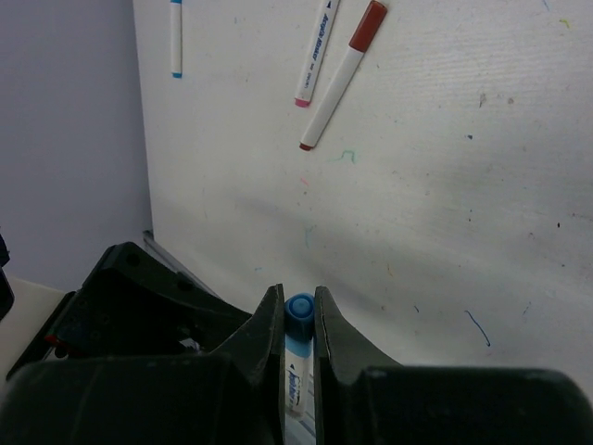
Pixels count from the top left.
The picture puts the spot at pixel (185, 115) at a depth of 20 inches.
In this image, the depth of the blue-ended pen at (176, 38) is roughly 19 inches.
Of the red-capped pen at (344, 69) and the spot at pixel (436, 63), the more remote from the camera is the red-capped pen at (344, 69).
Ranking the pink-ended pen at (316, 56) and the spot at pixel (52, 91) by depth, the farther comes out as the spot at pixel (52, 91).
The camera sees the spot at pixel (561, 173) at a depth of 7 inches.
